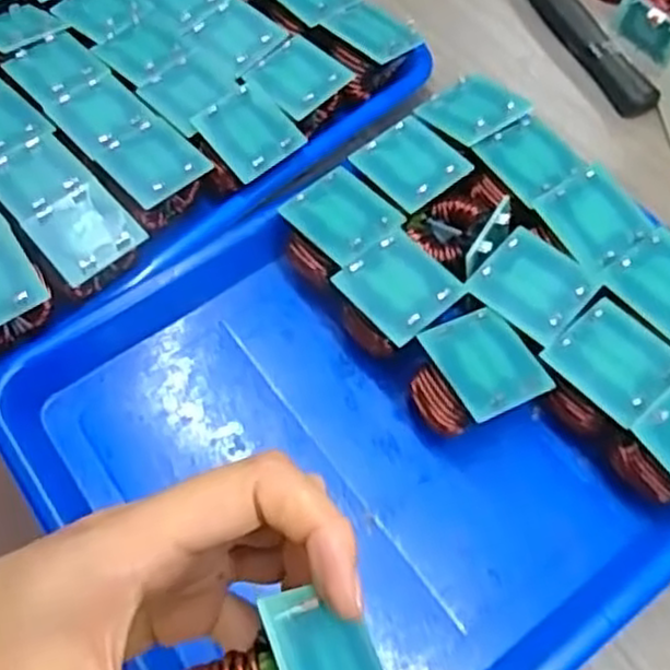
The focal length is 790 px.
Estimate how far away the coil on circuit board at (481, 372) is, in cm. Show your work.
Opposite edges: (410, 403), (529, 349)
Real size: about 6.1 cm
Size in the image = sqrt((529 - 410)^2 + (403 - 349)^2) = 131 px
Depth = focal length * real size / size in the image = 790 * 6.1 / 131 = 36.8 cm
